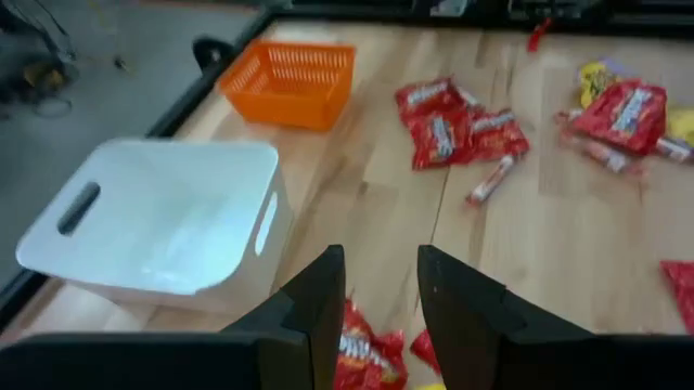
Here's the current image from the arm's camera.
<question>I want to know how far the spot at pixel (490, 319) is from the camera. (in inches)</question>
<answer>Depth: 2.5 in.</answer>
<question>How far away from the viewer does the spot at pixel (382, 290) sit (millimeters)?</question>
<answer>Around 305 mm.</answer>
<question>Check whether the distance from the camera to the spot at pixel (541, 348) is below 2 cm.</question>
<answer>Nope</answer>
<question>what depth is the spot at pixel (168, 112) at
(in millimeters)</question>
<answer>Around 477 mm.</answer>
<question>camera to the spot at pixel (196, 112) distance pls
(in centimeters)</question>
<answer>I'd say 49.8 cm.</answer>
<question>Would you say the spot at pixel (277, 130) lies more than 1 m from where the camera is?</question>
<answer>Nope</answer>
